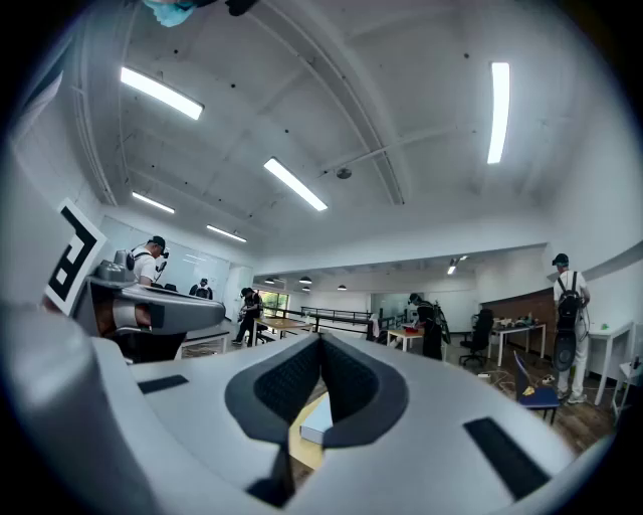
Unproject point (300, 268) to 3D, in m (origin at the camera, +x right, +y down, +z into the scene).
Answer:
(-0.658, 0.274, 4.325)

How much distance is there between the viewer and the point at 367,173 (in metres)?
2.690

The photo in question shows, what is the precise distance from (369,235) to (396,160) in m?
1.680

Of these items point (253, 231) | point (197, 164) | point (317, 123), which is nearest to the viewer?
point (317, 123)

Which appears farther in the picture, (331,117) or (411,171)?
(411,171)

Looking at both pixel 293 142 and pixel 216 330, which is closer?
pixel 216 330

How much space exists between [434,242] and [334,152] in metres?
2.470

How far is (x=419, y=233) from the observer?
269.4 cm

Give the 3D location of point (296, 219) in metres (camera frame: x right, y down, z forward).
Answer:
(-0.851, -1.233, 4.679)

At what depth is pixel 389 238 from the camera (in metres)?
3.052

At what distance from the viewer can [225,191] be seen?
349.5 cm

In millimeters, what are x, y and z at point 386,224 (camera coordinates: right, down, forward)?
(1393, -752, 3185)

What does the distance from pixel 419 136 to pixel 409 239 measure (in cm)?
186.6

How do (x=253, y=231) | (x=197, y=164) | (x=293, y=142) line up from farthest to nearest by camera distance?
(x=253, y=231)
(x=197, y=164)
(x=293, y=142)

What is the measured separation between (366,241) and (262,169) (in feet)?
9.124

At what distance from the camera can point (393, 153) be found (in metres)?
2.004

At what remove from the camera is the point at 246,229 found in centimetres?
554.5

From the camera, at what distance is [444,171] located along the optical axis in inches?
84.52

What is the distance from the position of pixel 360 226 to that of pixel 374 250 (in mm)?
751

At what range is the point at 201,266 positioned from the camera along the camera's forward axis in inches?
167.08

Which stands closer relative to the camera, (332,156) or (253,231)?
(332,156)

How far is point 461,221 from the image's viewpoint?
223.4 cm

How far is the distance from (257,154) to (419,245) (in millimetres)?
3597
